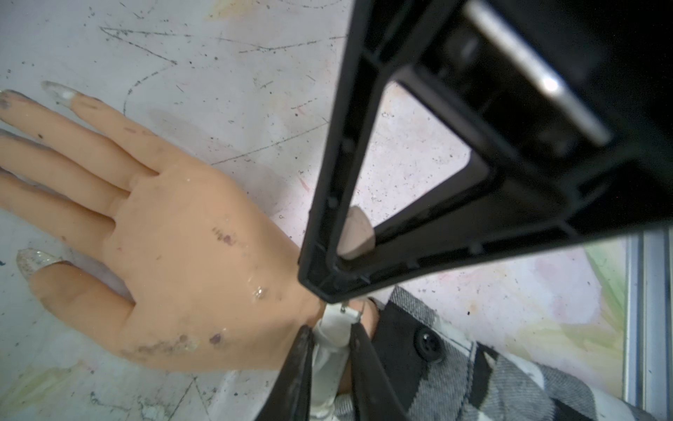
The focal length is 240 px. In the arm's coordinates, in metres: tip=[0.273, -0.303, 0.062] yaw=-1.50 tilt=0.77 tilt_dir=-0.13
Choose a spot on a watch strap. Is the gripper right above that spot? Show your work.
Watch strap: at (335, 328)
Where the gripper would land: (332, 339)
Offset right in the picture ≈ 0.000 m
Offset up in the picture ≈ 0.005 m
Picture right, in the arm's axes = (cos(yaw), sin(yaw)) = (cos(-1.50), sin(-1.50)) = (0.071, -0.997)
Picture up, in the arm's axes = (-sin(yaw), cos(yaw)) = (0.997, 0.071)
Move = offset right * picture right + offset up * picture up = 0.000 * (0.071, -0.997) + 0.005 * (0.997, 0.071) = (0.005, 0.000) m
Target = tip + move = (0.273, -0.303) + (0.005, 0.000) = (0.278, -0.303) m
Length of the move = sqrt(0.005^2 + 0.000^2) = 0.005 m
Lined up (within 0.02 m)? 0.005 < 0.02, so yes
